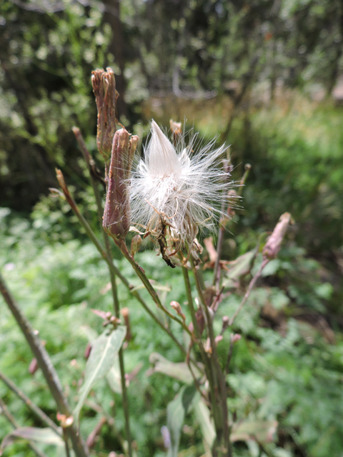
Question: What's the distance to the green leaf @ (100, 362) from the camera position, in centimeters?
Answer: I'd say 6 cm.

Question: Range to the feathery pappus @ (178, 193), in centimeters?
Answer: About 5 cm from the camera.

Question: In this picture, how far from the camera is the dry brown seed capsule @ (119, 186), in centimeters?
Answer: Close to 4 cm.

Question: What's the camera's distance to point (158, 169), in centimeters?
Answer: 5 cm.

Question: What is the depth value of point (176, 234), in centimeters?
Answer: Point (176, 234) sits about 5 cm away.

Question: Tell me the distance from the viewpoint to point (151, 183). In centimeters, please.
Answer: Its depth is about 6 cm.

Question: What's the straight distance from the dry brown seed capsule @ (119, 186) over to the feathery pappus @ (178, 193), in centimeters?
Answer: I get 1 cm.

